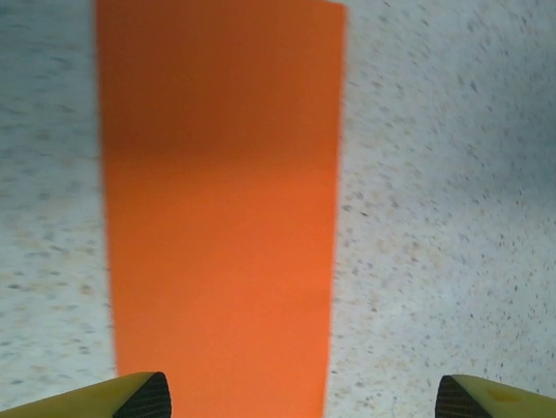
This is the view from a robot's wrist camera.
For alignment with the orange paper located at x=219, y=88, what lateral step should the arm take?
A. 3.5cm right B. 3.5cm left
B.
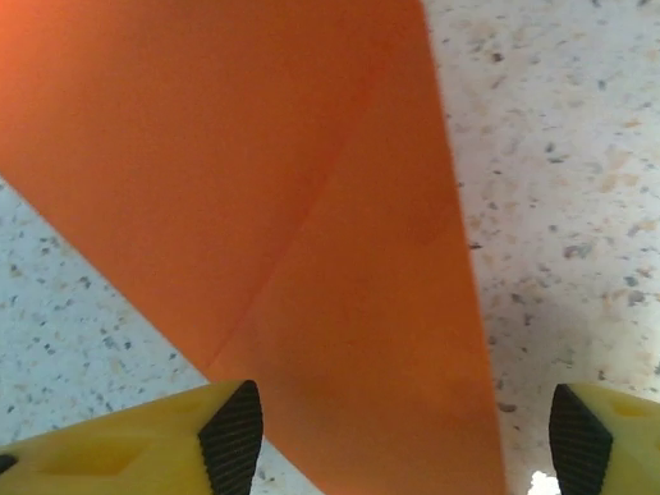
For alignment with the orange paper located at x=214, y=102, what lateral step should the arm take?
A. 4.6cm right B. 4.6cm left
B.
